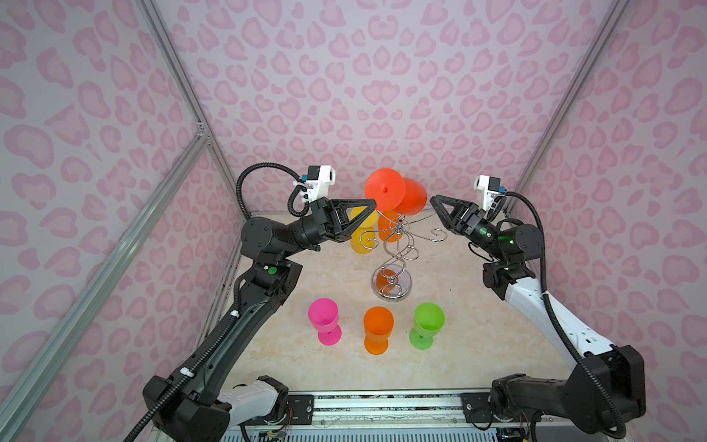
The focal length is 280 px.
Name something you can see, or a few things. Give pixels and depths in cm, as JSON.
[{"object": "pink wine glass", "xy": [323, 313], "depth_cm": 79.2}, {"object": "green wine glass", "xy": [429, 319], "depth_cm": 80.7}]
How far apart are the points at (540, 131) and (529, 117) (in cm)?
7.9
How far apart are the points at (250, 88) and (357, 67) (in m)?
0.342
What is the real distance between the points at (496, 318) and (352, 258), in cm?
54.4
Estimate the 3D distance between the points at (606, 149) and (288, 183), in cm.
106.6
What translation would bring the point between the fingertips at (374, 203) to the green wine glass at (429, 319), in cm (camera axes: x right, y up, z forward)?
17.5, -30.4, 31.5
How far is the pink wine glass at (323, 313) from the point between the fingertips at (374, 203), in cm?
43.3
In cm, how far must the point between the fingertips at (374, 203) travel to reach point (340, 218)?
6.7
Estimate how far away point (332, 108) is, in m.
0.922
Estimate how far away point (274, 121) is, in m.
0.947
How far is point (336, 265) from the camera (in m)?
1.051
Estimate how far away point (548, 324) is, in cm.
49.0
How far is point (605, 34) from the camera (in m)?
0.733
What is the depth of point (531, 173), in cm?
108.2
